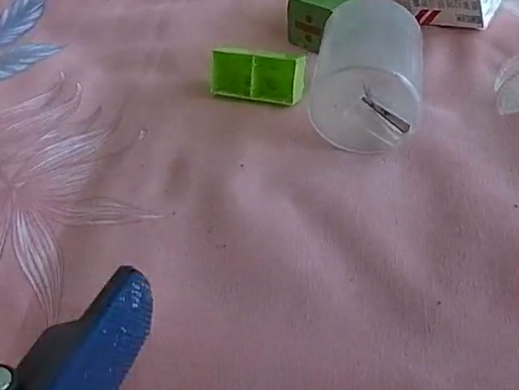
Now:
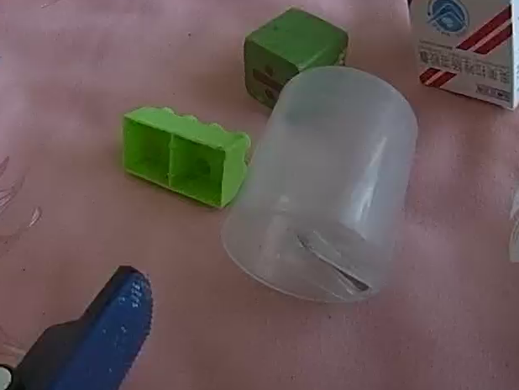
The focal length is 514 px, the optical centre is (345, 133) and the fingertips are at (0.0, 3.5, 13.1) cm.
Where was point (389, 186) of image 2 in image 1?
[416, 68]
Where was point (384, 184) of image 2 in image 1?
[414, 64]
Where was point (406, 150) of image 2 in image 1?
[419, 52]
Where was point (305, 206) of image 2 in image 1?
[366, 72]
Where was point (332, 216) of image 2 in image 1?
[385, 75]
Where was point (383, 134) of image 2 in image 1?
[408, 34]
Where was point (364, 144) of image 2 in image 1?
[400, 36]
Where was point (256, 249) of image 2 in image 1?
[333, 112]
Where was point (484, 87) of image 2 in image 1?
[461, 16]
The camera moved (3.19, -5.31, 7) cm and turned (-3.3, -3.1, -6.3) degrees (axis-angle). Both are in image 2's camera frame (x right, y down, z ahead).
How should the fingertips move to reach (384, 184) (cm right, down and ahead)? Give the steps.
Match in image 1: (414, 64)
Lens distortion: small
Corrected for the turn = (414, 64) rotated by (3.3, 3.1, 6.3) degrees = (452, 43)
Shift in y = 43 − 184 = -141 px
Pixels from centre = 43 − 133 = -90 px
Depth = (focal length × move down − pixels from centre × move ahead) ÷ shift = (514 × (-5.31) − (-90) × 7) ÷ (-141) = (-2729.34 − (-630)) ÷ (-141) = -2099.34 ÷ (-141) = 14.9 cm
Right of the camera = (x − centre x) × depth ÷ focal length = (384 − 345) × 14.9 ÷ 514 = 1.1 cm
Down from the camera = (y − centre y) × depth ÷ focal length = (184 − 133) × 14.9 ÷ 514 = 1.5 cm
From the fingertips = (right, down, depth) − fingertips = (1.1, 1.5, 14.9) − (0.0, 3.5, 13.1) = (1.1, -2.0, 1.8) cm
Is that point where the fingertips would close? no
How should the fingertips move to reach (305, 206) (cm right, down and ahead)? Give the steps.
Match in image 1: (366, 72)
Lens distortion: small
Corrected for the turn = (366, 72) rotated by (3.3, 3.1, 6.3) degrees = (402, 46)
Shift in y = 46 − 206 = -160 px
Pixels from centre = 46 − 133 = -87 px
Depth = (focal length × move down − pixels from centre × move ahead) ÷ shift = (514 × (-5.31) − (-87) × 7) ÷ (-160) = (-2729.34 − (-609)) ÷ (-160) = -2120.34 ÷ (-160) = 13.3 cm
Right of the camera = (x − centre x) × depth ÷ focal length = (305 − 345) × 13.3 ÷ 514 = -1.0 cm
Down from the camera = (y − centre y) × depth ÷ focal length = (206 − 133) × 13.3 ÷ 514 = 1.9 cm
From the fingertips = (right, down, depth) − fingertips = (-1.0, 1.9, 13.3) − (0.0, 3.5, 13.1) = (-1.0, -1.6, 0.2) cm
Is that point where the fingertips would close? maybe
